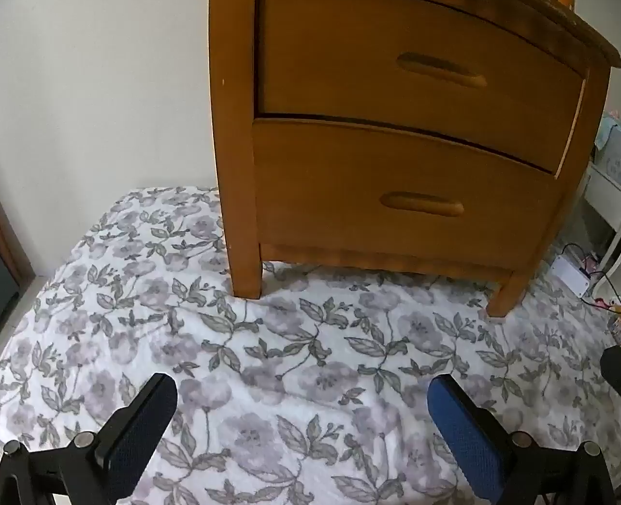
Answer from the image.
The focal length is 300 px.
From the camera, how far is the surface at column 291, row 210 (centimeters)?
About 34.1 cm.

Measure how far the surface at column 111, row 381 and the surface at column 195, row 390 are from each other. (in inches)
About 5.1 in.

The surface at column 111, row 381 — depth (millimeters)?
About 307 mm.

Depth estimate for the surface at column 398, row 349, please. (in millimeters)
About 386 mm.

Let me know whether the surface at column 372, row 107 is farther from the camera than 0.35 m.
No.

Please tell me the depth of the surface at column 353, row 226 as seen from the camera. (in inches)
About 13.6 in.

